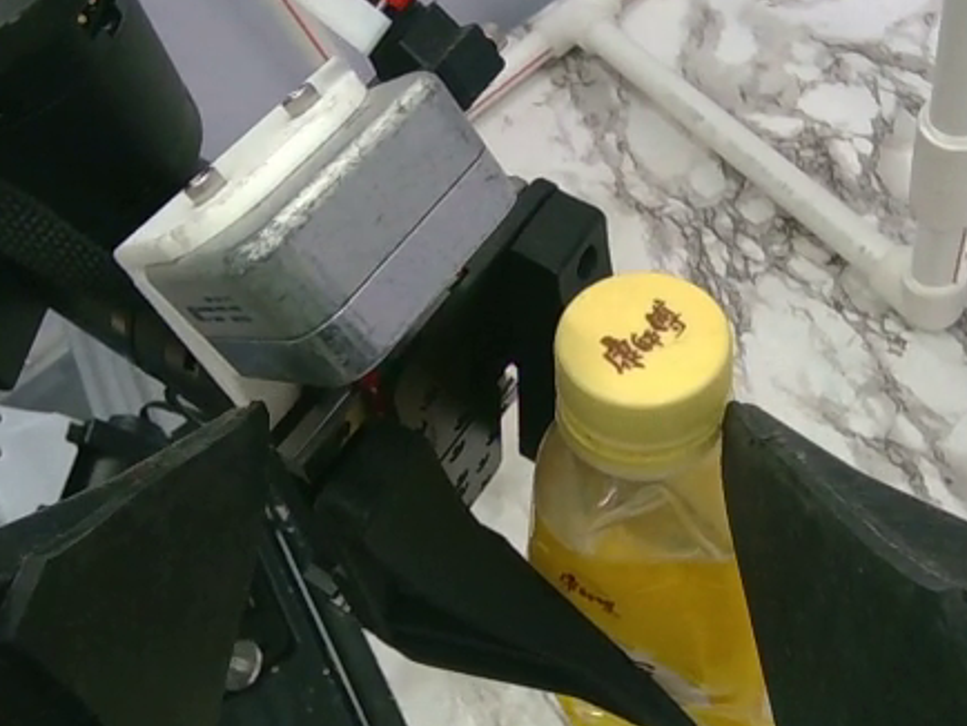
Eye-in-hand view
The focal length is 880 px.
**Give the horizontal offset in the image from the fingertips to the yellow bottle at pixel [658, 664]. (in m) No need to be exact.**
right by 0.04

